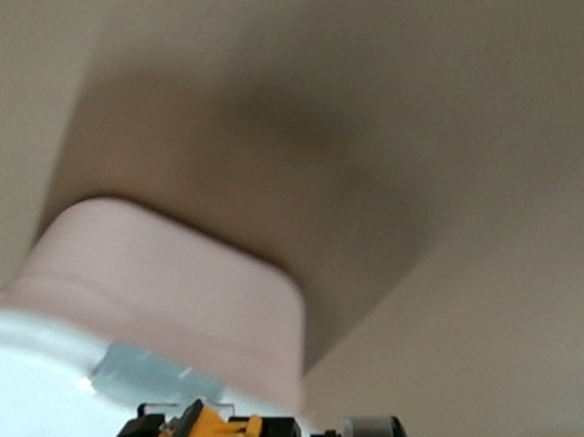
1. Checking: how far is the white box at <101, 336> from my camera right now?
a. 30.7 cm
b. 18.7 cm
a.
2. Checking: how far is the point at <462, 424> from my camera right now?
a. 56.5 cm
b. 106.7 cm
a.
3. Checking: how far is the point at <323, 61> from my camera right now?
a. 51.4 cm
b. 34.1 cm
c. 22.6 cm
b.
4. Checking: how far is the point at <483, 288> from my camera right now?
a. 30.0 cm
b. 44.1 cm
b.
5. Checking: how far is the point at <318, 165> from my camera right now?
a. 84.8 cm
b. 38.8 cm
b.
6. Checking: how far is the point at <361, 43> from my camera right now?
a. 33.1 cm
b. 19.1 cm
a.
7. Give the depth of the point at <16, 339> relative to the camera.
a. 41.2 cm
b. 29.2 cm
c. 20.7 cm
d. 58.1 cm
b.
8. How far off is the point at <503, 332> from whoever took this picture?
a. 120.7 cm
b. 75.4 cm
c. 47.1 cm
c.
